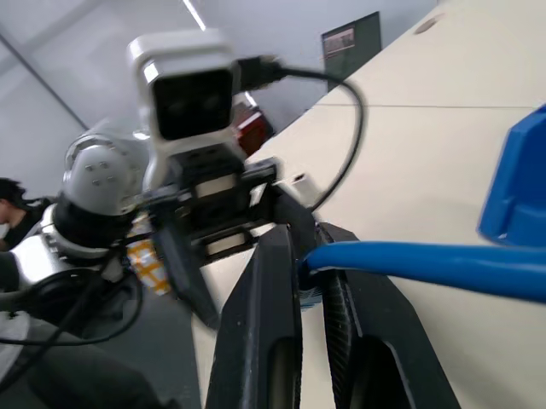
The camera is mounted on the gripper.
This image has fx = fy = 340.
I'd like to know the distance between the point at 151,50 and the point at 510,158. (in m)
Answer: 0.189 m
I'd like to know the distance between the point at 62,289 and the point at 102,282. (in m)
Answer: 0.032 m
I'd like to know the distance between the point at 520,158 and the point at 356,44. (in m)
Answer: 1.036 m
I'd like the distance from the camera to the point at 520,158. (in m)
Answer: 0.177 m
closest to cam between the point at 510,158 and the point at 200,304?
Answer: the point at 200,304
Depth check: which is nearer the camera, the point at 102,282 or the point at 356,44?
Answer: the point at 102,282
